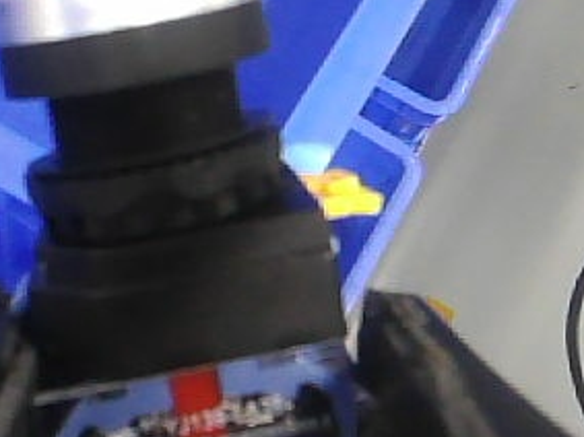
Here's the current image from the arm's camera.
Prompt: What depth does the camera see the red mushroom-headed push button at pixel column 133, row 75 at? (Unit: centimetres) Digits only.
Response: 10.3

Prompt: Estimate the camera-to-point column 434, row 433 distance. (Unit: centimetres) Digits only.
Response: 9.5

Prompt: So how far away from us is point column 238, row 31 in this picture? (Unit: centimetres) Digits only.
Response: 10.8

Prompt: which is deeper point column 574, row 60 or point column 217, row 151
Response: point column 574, row 60

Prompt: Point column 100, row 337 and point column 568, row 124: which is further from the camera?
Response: point column 568, row 124

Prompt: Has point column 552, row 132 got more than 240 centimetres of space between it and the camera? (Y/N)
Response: N

